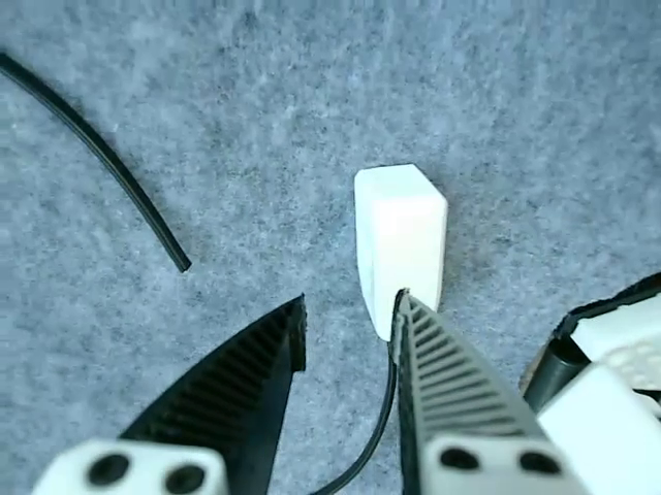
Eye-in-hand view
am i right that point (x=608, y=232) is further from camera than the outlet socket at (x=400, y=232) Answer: Yes
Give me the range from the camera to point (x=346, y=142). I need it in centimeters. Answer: 13.9 centimeters
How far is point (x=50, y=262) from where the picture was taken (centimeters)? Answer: 15.1 centimeters
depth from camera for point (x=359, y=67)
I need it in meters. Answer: 0.128 meters
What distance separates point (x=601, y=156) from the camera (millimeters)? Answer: 147 millimeters
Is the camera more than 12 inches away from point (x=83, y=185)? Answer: No
